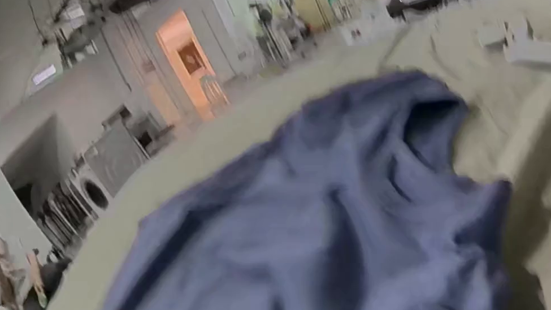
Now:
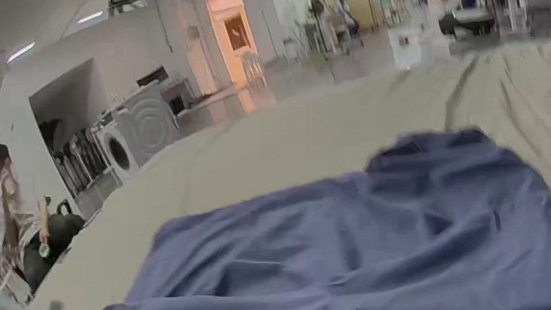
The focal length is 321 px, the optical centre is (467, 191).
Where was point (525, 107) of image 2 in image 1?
[448, 47]
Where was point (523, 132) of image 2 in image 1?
[444, 66]
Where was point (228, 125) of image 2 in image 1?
[194, 135]
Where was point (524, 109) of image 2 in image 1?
[447, 48]
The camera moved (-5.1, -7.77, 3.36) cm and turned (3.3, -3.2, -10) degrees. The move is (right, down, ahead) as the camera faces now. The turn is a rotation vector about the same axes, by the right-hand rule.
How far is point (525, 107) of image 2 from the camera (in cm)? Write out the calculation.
Match in image 1: (448, 47)
Lens distortion: too large to triangulate
Depth by eye ≈ 46.0 cm
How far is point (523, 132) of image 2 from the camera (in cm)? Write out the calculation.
Match in image 1: (444, 66)
Lens distortion: too large to triangulate
Depth by eye ≈ 40.5 cm
